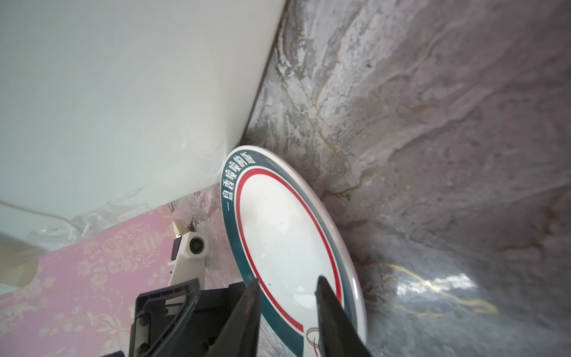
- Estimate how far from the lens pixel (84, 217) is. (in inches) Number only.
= 5.5
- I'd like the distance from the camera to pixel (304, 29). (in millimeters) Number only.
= 109
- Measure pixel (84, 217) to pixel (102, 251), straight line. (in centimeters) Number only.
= 87.1
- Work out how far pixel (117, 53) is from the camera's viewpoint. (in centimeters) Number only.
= 7.8
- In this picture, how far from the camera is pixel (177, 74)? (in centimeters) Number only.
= 10.0
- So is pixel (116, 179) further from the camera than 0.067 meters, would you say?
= Yes.
